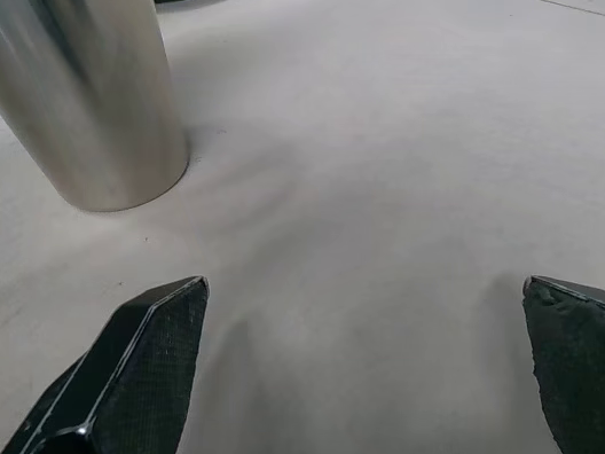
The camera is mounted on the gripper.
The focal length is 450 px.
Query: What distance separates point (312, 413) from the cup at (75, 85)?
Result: 10.8 cm.
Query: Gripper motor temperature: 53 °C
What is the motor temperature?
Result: 53 °C
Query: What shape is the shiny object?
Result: It is cylindrical.
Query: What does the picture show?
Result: A shiny silver metal cylinder, possibly a cup, stands on a pale grey surface, with the two dark jaws of a gripper at the lower edges.
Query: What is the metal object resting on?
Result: It is resting on a pale grey, flat surface.
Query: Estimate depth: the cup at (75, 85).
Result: 12.7 cm.
